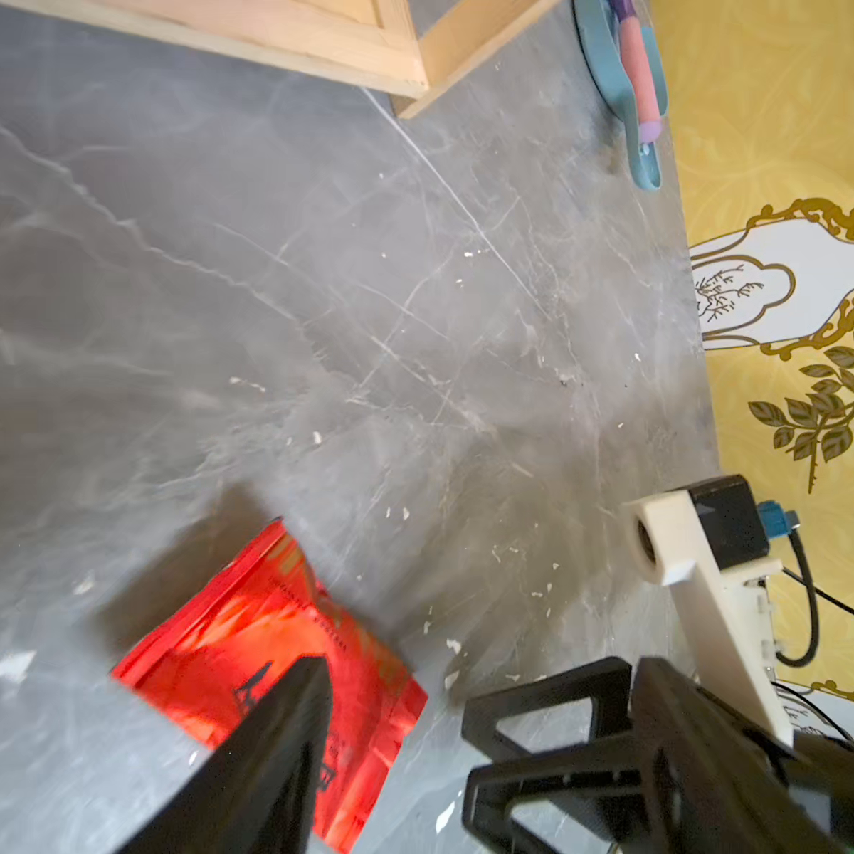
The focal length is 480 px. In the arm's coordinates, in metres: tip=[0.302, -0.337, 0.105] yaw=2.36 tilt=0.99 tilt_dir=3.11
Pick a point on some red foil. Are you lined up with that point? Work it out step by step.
Red foil: at (260, 642)
Spot straight below the gripper: (273, 610)
Offset right in the image ~ -0.003 m
Offset up in the image ~ -0.008 m
Image right, in the arm's axes = (cos(yaw), sin(yaw)) = (cos(2.36), sin(2.36)) = (-0.710, 0.704)
Image up, in the arm's axes = (-sin(yaw), cos(yaw)) = (-0.704, -0.710)
Move = offset right * image right + offset up * image up = -0.003 * (-0.710, 0.704) + (-0.008) * (-0.704, -0.710) = (0.008, 0.004) m
Target = tip + move = (0.302, -0.337) + (0.008, 0.004) = (0.310, -0.333) m
Length of the move = sqrt(0.008**2 + 0.004**2) = 0.009 m
Lined up (within 0.02 m)? 0.009 < 0.02, so yes
